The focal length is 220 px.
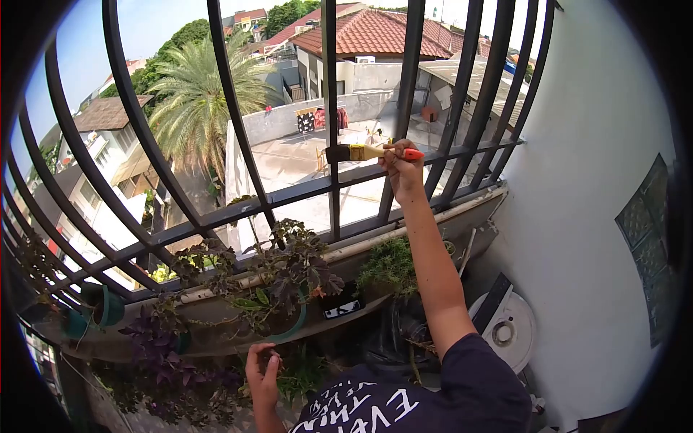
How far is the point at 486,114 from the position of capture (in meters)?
0.487

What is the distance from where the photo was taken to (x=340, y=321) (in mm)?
914

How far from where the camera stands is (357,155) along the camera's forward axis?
1.362 ft

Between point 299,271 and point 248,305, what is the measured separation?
277 millimetres

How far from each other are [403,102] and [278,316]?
683 mm

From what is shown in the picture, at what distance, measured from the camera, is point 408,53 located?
1.057ft

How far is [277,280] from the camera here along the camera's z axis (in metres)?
0.311

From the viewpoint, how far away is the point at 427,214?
377mm

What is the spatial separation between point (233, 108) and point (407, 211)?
35.0 cm

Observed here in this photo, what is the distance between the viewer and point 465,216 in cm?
86.3

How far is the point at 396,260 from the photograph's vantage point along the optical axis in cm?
69.6

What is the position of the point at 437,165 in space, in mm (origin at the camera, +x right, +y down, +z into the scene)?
(282, -152, 610)

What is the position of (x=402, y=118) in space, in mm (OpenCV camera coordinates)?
(124, -206, 425)

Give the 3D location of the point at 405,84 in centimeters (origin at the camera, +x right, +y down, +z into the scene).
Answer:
(12.3, -26.1, 37.1)

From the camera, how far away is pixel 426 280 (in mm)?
374
